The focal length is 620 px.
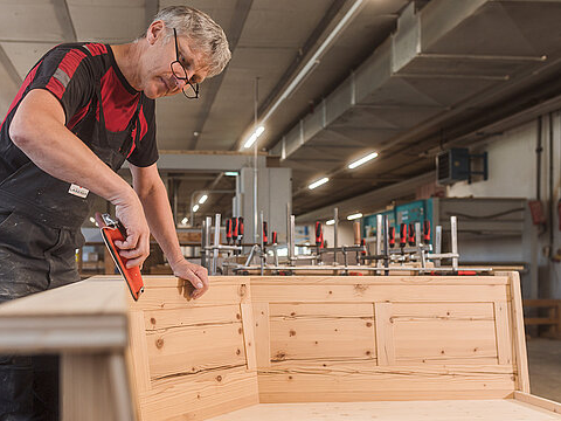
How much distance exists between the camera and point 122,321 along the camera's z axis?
1.77 ft

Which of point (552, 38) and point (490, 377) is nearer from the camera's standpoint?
point (490, 377)

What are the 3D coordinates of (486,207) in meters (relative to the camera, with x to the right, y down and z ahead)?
(3.00, -0.04, 8.99)

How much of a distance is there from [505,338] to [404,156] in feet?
35.4

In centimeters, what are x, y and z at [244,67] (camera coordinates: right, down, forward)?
(-45, -179, 772)

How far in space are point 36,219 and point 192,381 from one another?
841 mm

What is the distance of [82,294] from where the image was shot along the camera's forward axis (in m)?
0.76

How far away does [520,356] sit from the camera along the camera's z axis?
2.40 metres

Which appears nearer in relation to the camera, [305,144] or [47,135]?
[47,135]

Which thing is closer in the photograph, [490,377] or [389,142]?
[490,377]

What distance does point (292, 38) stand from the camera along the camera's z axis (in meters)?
6.86

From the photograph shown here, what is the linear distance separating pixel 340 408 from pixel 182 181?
1403cm

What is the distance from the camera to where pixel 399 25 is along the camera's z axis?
623 centimetres

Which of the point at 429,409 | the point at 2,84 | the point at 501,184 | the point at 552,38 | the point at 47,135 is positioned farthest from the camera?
the point at 501,184

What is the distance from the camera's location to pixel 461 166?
10.6 metres

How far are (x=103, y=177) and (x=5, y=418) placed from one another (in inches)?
20.7

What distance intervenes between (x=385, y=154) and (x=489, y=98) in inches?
148

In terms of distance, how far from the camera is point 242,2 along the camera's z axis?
5.87m

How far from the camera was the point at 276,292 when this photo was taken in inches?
90.3

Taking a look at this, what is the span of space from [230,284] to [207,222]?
2.62m

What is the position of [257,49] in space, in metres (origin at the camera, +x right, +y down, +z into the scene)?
(-0.27, -1.87, 7.16)

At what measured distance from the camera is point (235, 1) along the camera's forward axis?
579cm

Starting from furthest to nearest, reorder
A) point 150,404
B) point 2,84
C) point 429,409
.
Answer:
1. point 2,84
2. point 429,409
3. point 150,404
